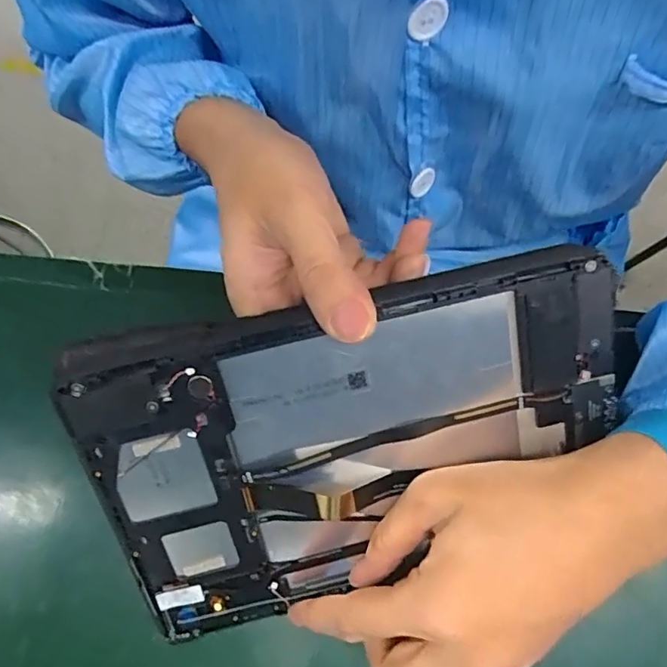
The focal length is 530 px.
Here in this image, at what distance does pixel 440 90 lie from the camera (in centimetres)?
28.0

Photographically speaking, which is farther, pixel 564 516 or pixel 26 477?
pixel 26 477

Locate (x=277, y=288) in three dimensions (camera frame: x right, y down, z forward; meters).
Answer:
(-0.025, -0.020, 0.242)

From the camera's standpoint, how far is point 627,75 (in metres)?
0.262

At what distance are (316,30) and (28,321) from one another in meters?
0.236

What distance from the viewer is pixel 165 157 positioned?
1.010 ft

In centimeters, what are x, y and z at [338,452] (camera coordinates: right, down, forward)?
(0.2, 5.5, 24.2)

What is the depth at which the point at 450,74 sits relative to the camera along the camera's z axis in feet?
0.883

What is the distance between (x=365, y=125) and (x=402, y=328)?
0.149 metres

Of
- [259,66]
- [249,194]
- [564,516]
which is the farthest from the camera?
[259,66]

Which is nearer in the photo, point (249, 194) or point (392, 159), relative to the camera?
point (249, 194)

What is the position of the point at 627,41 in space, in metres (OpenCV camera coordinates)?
(0.136, -0.135, 0.250)

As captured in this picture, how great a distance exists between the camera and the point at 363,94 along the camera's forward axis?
298 mm

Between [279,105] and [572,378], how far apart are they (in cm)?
24.0

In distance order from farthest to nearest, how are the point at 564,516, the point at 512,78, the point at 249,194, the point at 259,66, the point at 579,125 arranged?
the point at 259,66, the point at 579,125, the point at 512,78, the point at 249,194, the point at 564,516

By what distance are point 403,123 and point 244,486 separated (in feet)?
0.698

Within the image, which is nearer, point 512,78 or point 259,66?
point 512,78

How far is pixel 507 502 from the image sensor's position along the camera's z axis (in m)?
0.216

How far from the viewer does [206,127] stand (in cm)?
26.8

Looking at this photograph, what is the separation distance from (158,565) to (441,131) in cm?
27.9

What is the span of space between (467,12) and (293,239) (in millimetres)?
135

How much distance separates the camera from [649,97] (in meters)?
0.264

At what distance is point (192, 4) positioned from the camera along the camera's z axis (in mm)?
309
